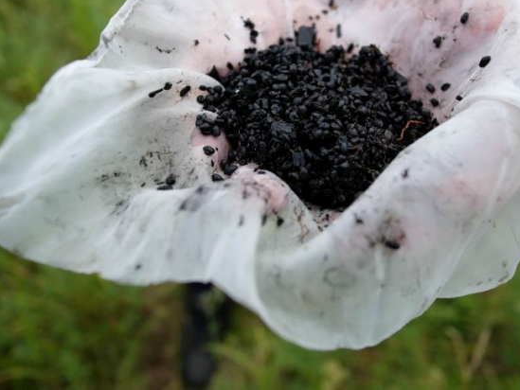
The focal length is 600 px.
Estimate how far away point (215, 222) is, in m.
0.21
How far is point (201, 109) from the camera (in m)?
0.26
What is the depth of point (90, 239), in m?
0.22
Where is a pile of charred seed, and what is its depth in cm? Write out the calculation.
Position in the image: (313, 115)
Opposite edges: (198, 100), (433, 127)
Size in the image = √((433 − 198)² + (127 − 100)²) = 237 px
Real size ≈ 10.5 cm
Depth = focal length × real size / size in the image = 600 × 10.5 / 237 = 26.6 cm
